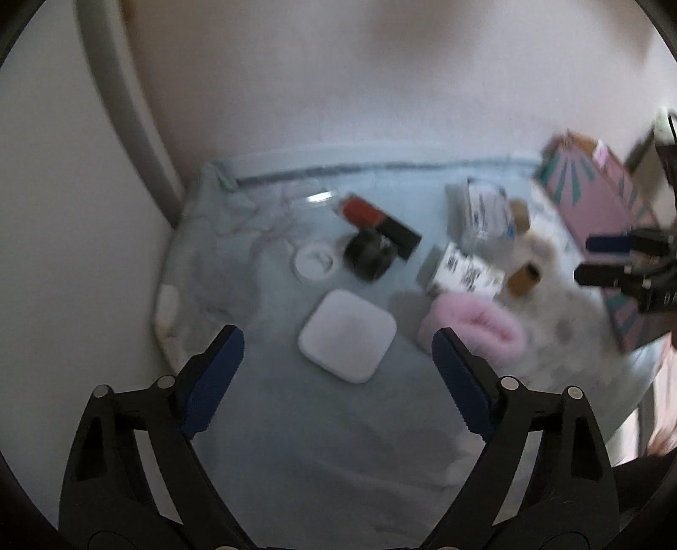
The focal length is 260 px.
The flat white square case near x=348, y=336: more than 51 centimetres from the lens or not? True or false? false
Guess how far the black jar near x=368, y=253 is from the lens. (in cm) About 22.8 centimetres.
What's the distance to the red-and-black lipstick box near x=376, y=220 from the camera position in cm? Depth: 25.8 centimetres.
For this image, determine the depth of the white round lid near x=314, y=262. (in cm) Roughly 25.3 centimetres.
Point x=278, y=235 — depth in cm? 26.7 centimetres, roughly.
